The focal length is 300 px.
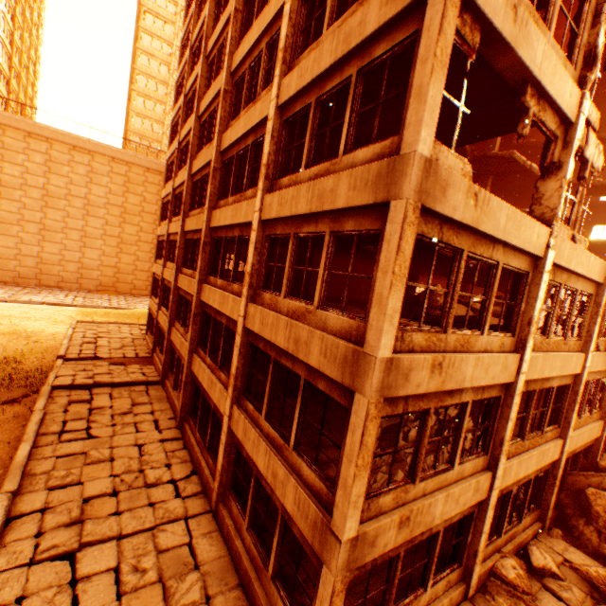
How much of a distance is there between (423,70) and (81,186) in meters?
45.4

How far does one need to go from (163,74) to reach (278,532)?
62.2m

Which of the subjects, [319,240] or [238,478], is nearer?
[238,478]

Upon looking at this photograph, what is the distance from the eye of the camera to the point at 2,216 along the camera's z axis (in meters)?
34.1

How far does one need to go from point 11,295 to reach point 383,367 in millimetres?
39579

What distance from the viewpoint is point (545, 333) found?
27.6 ft

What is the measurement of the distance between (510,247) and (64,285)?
153 feet

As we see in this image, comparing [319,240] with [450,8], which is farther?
[319,240]

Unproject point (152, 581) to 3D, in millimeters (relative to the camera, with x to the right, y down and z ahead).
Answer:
(-3413, 6342, 6891)

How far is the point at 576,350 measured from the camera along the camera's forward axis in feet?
32.4

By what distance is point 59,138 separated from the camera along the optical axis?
35438mm

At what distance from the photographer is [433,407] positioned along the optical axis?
19.1 feet

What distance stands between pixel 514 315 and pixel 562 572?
831 centimetres

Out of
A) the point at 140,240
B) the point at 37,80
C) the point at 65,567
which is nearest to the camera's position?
the point at 65,567

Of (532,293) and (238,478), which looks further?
(238,478)

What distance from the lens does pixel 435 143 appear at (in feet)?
15.1

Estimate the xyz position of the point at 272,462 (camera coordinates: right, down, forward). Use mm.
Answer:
(-685, 3552, 6746)

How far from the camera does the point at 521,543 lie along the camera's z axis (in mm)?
9695

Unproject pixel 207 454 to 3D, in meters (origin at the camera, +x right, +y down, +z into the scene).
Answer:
(-3.35, 5.32, 10.67)

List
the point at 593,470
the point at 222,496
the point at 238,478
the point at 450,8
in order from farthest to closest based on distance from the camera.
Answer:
1. the point at 593,470
2. the point at 238,478
3. the point at 222,496
4. the point at 450,8

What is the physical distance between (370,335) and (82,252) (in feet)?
148

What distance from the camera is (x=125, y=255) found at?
41.1 meters

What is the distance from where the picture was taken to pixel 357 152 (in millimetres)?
5484
